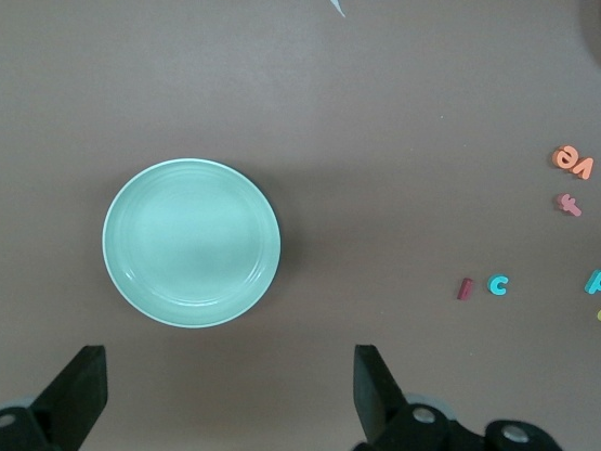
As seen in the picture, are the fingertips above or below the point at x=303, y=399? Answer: above
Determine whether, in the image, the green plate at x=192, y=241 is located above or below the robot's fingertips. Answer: above
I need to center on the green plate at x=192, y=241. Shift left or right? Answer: left
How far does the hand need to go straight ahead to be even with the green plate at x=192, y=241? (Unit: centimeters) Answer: 32.4 cm
